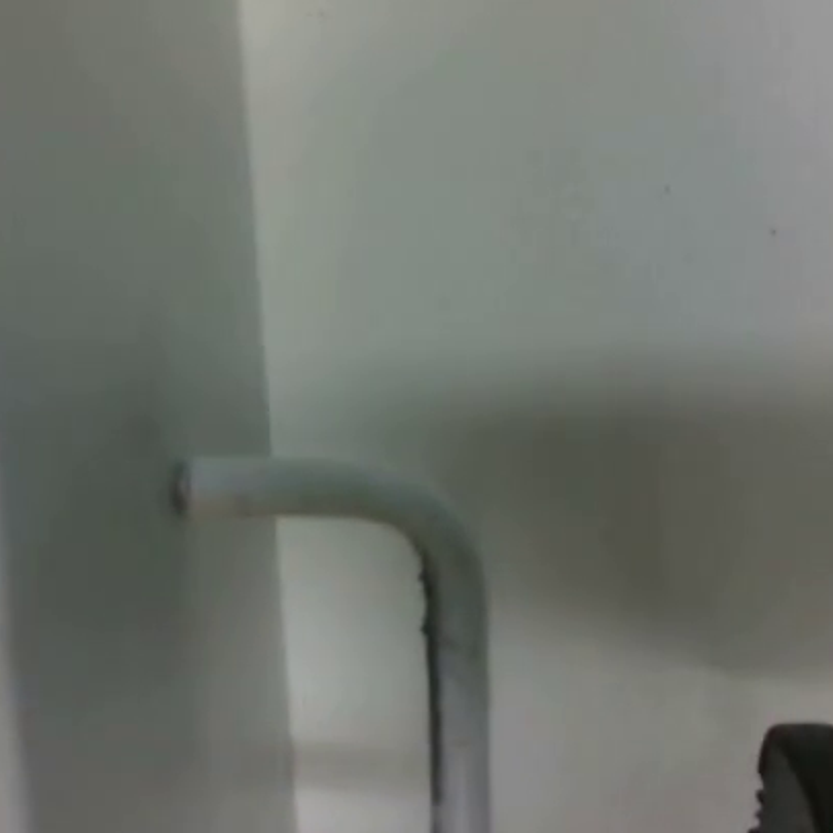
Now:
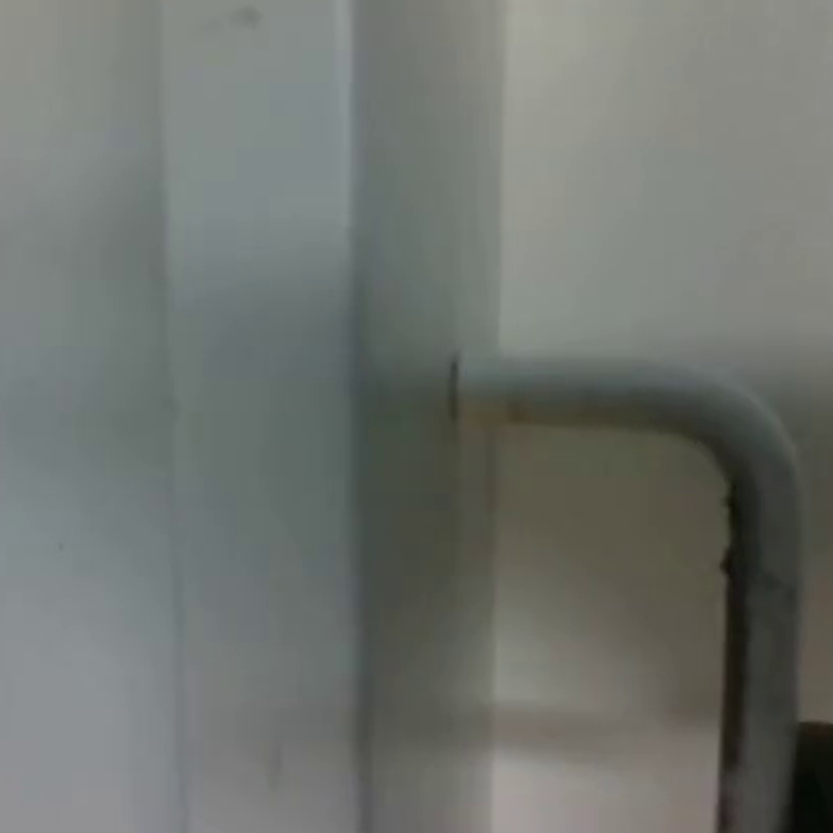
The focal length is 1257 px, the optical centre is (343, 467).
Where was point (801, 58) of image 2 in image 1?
[450, 213]
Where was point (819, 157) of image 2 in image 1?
[472, 296]
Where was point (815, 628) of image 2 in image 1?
[504, 697]
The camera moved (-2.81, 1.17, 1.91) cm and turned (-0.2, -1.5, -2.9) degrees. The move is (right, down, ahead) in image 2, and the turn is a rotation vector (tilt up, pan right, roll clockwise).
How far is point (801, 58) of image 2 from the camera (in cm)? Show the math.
Match in image 1: (450, 213)
Lens distortion: small
Corrected for the turn = (450, 213) rotated by (0.2, 1.5, 2.9) degrees = (496, 214)
Shift in x = 496 - 801 = -305 px
Pixels from centre = 496 - 343 = 153 px
Depth = (focal length × move right - pixels from centre × move ahead) / shift = (1257 × (-2.81) - 153 × 1.91) / (-305) = (-3532.17 - 292.23) / (-305) = -3824.4 / (-305) = 12.5 cm
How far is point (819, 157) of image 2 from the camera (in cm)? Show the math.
Match in image 1: (472, 296)
Lens distortion: small
Corrected for the turn = (472, 296) rotated by (0.2, 1.5, 2.9) degrees = (514, 299)
Shift in x = 514 - 819 = -305 px
Pixels from centre = 514 - 343 = 171 px
Depth = (focal length × move right - pixels from centre × move ahead) / shift = (1257 × (-2.81) - 171 × 1.91) / (-305) = (-3532.17 - 326.61) / (-305) = -3858.78 / (-305) = 12.7 cm
